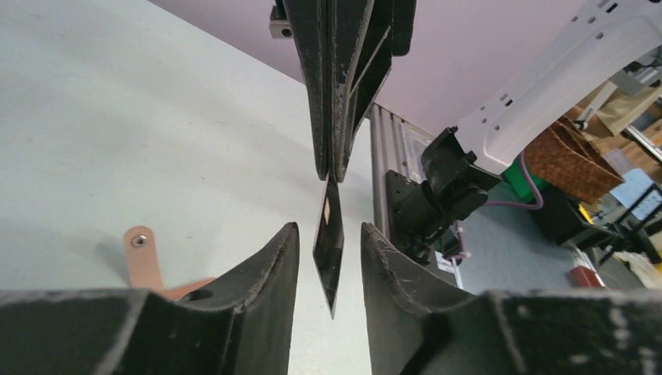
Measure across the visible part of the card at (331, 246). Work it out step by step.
True span ≈ 1.1 cm
Edge pixels: (315, 244), (342, 248)
Span in the image = √((342 - 315)² + (248 - 244)²) = 27 px
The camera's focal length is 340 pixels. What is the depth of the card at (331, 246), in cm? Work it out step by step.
Depth = focal length × true span / span in the image = 340 × 1.1 / 27 = 13.9 cm
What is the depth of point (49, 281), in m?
0.233
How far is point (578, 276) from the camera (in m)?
0.641
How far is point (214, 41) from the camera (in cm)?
54.3
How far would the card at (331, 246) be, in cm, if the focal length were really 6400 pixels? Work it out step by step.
Depth = focal length × true span / span in the image = 6400 × 1.1 / 27 = 260.7 cm
